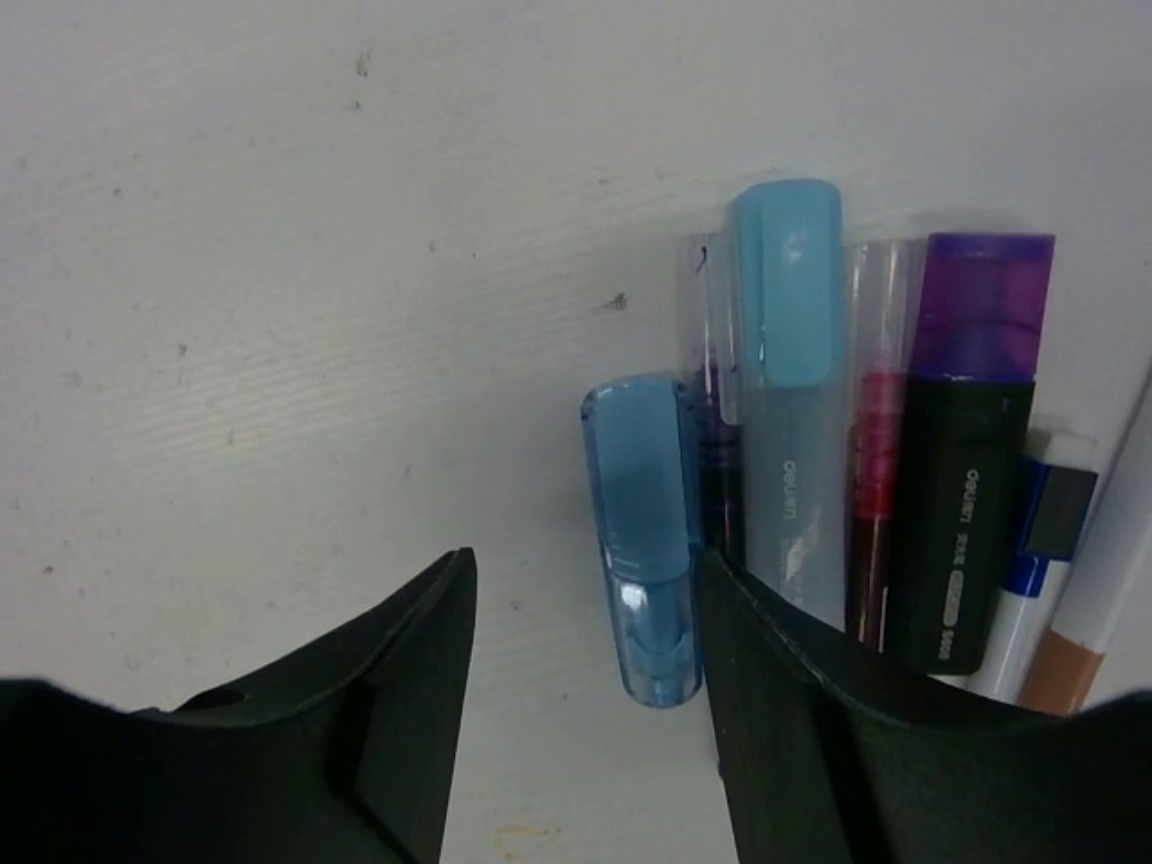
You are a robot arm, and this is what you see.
Q1. Width of the blue cap at [638, 418] greater than 0.039 metres? Reply YES or NO.
A1. NO

Q2. How long is the blue cap at [638, 418], as best you can tell, in meters? A rough figure will do. Leave out the unit.
A2. 0.08

